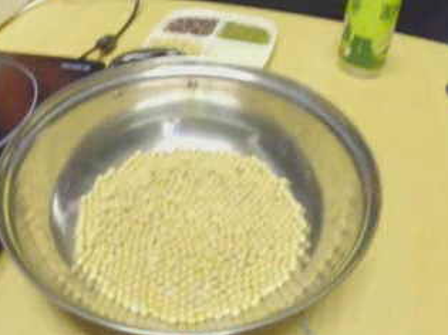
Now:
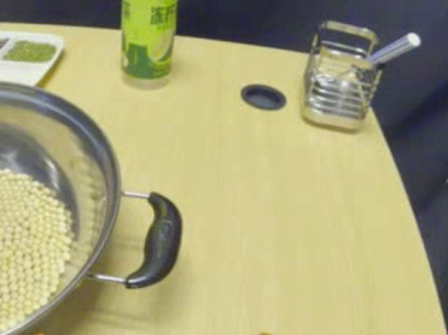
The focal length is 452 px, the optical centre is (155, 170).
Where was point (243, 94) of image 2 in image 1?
[447, 91]
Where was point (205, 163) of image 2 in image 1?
[421, 155]
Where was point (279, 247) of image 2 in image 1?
out of view
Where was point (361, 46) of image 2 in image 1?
out of view
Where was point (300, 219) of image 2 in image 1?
out of view
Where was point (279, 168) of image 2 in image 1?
out of view
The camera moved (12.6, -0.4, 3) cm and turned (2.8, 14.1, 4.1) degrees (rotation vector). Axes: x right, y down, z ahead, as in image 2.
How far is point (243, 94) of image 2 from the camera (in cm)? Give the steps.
Match in image 1: (447, 91)
Lens distortion: too large to triangulate
Estimated depth ≈ 54.5 cm
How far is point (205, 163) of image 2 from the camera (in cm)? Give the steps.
Match in image 1: (421, 155)
Lens distortion: too large to triangulate
Estimated depth ≈ 44.0 cm
